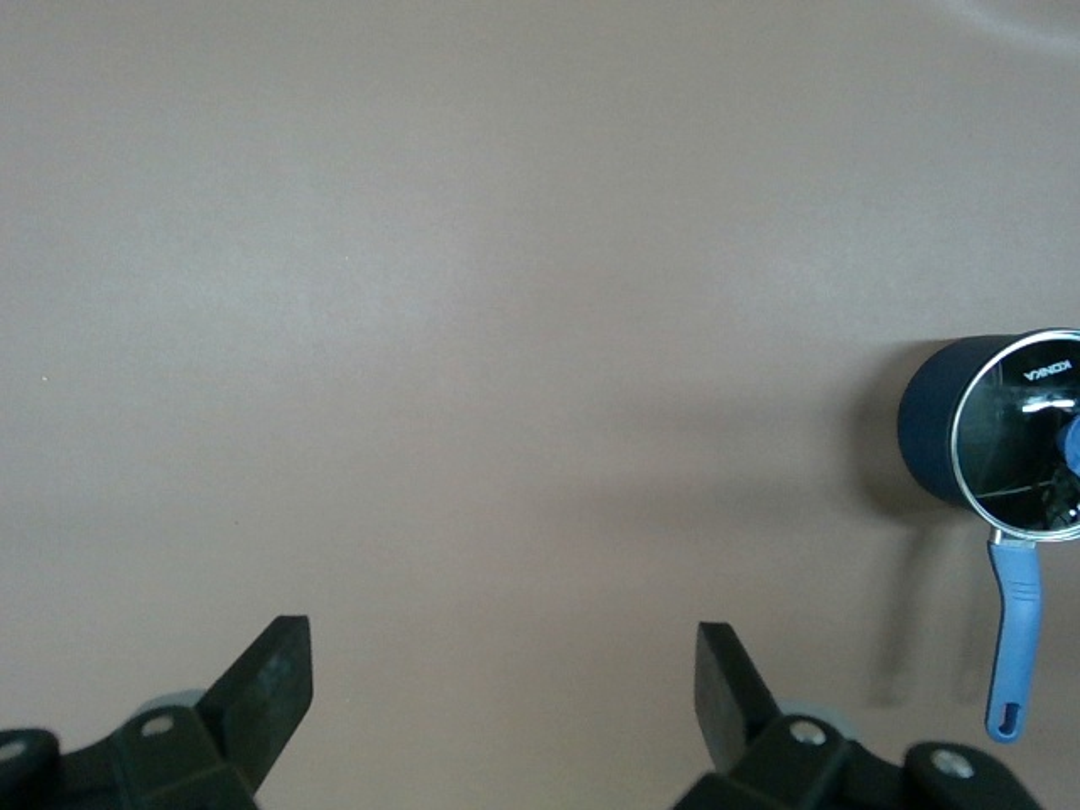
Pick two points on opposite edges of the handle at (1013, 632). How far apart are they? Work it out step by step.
Actual span ≈ 16.7 cm
Edges: (1011, 741), (1015, 541)
Apparent span = √((1015 - 1011)² + (741 - 541)²) = 200 px
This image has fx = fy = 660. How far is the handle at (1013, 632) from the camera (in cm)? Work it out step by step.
Distance from the camera = focal length · actual span / apparent span = 660 · 16.7 / 200 = 55.1 cm
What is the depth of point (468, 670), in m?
0.617
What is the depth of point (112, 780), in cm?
9.8
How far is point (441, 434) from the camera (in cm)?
59.2
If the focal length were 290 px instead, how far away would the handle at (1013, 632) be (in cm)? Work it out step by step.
Distance from the camera = focal length · actual span / apparent span = 290 · 16.7 / 200 = 24.2 cm
